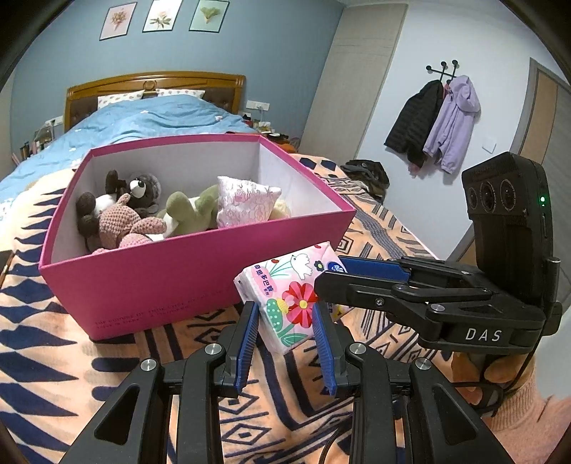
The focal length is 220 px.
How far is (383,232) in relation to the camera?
427 millimetres

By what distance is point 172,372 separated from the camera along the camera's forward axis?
0.065m

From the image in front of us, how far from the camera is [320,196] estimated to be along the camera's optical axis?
26.4 centimetres

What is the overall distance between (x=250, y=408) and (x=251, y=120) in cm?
237.5

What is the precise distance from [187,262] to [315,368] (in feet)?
0.505

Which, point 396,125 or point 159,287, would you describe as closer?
point 159,287

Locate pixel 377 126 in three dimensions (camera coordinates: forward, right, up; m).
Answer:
(1.481, 0.739, 1.030)

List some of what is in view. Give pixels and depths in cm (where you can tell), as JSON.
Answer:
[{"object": "orange patterned blanket", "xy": [71, 357]}, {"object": "magenta box", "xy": [153, 285], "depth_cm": 13.9}, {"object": "pink flowered tissue pack", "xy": [291, 297], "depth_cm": 12.1}, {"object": "blue quilt", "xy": [142, 121], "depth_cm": 95.2}, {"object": "pink-white pouch", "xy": [242, 201], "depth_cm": 23.7}]

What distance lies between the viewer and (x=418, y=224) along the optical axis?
138.2cm

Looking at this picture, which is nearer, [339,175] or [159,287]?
[159,287]

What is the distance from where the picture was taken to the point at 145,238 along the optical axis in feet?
0.606

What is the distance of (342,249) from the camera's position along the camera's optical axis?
0.346 metres

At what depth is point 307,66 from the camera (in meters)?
1.719

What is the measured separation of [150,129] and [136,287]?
1246 millimetres

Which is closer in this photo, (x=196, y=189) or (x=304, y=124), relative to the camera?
(x=196, y=189)

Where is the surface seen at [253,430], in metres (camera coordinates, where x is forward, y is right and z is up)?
(0.133, -0.028, -0.145)

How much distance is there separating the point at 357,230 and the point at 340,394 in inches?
14.51

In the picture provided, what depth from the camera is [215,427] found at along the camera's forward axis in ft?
0.153
